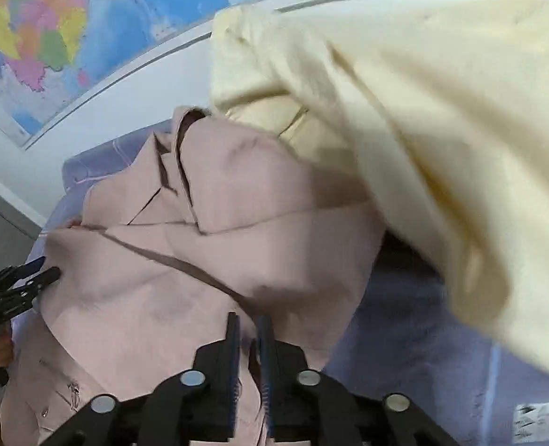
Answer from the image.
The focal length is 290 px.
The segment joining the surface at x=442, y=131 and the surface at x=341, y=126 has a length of 52mm.
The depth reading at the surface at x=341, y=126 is 139mm.
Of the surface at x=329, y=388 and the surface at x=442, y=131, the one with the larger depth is the surface at x=442, y=131.
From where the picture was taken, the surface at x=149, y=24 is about 252mm away.
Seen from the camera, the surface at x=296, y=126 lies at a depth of 206mm.
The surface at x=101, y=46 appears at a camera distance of 283mm.
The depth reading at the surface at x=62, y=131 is 476mm.
